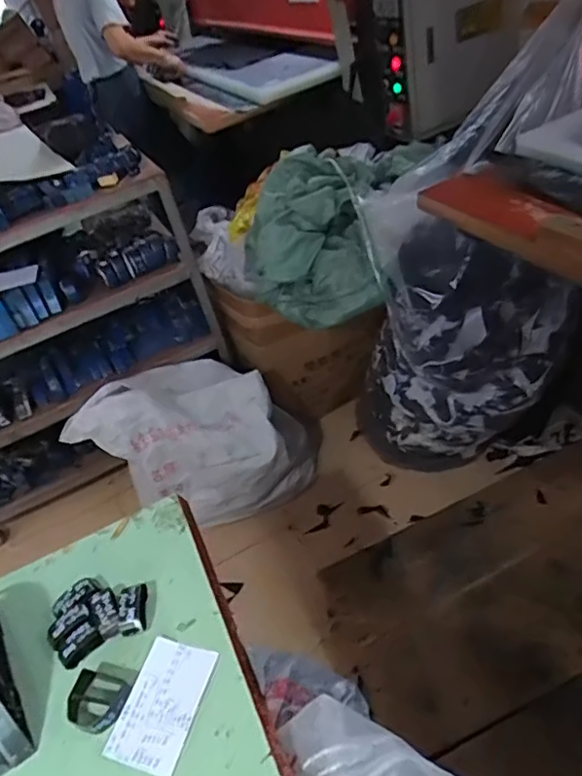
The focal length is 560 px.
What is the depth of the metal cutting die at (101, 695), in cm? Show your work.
Opposite edges: (114, 667), (83, 731)
Actual size ~ 9.7 cm
Apparent size = sqrt((114 - 83)**2 + (731 - 667)**2) = 71 px
Distance from the camera = focal length * actual size / apparent size = 560 * 9.7 / 71 = 76.5 cm
